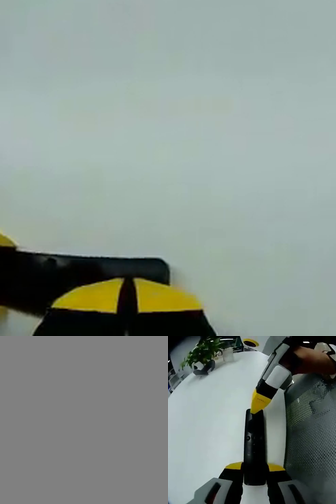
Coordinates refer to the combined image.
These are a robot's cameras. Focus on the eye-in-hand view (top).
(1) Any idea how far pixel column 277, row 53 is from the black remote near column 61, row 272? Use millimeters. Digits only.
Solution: 187
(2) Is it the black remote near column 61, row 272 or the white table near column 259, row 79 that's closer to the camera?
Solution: black remote
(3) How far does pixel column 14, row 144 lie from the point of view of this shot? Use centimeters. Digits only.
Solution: 21.4
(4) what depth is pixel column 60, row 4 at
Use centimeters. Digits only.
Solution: 28.1
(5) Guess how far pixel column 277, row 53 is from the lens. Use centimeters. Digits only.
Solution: 16.9
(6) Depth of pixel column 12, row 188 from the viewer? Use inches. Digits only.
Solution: 7.8
